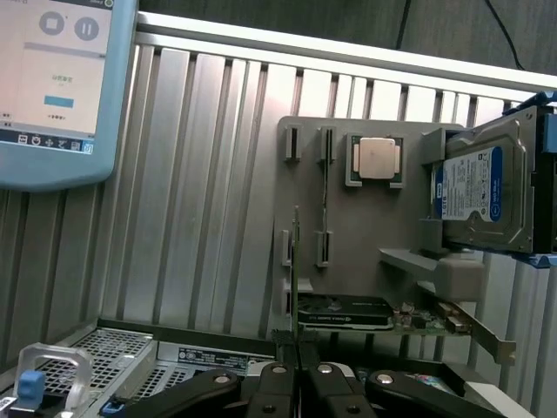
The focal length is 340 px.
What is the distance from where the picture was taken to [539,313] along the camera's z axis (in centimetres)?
38.7

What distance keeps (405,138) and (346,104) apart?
0.242 feet

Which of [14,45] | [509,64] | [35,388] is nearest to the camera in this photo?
[35,388]

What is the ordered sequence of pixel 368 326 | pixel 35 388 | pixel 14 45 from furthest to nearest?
pixel 14 45, pixel 368 326, pixel 35 388

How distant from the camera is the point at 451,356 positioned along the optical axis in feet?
1.25

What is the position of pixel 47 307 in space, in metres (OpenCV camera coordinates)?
(-0.249, 0.103, 0.366)

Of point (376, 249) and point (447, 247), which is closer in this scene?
point (447, 247)

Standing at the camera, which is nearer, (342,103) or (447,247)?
(447,247)

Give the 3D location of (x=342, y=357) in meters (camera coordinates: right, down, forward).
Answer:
(0.071, 0.159, 0.375)

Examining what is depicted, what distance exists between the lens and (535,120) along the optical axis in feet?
0.76

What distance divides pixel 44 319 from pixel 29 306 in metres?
0.02

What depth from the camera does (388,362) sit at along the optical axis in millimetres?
366

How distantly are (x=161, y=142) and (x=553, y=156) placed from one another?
0.35 metres

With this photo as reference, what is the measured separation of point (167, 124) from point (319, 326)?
0.863ft

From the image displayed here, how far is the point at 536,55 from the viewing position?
1287mm

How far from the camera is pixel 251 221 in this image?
37.5 centimetres

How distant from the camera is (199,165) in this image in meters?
0.38

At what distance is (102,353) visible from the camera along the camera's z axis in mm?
315

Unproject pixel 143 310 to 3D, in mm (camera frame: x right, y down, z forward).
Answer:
(-146, 106, 371)

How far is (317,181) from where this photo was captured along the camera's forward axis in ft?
1.22

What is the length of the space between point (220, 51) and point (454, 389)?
0.43 meters

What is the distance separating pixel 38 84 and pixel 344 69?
320 millimetres

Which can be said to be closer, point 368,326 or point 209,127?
point 368,326
